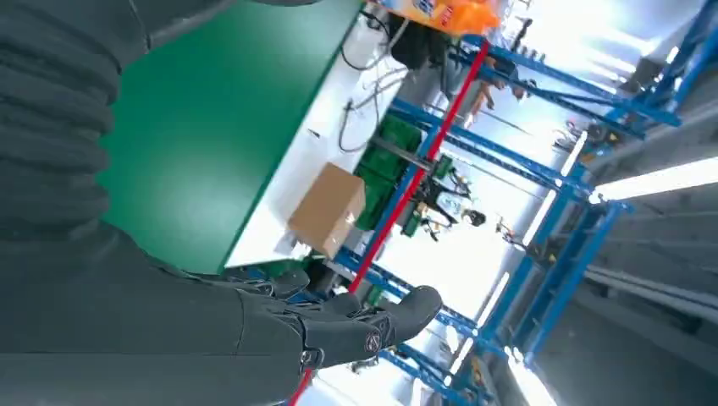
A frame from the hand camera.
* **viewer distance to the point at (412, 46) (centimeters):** 93.7
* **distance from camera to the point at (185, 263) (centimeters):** 64.5
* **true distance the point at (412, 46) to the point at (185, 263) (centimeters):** 73.9
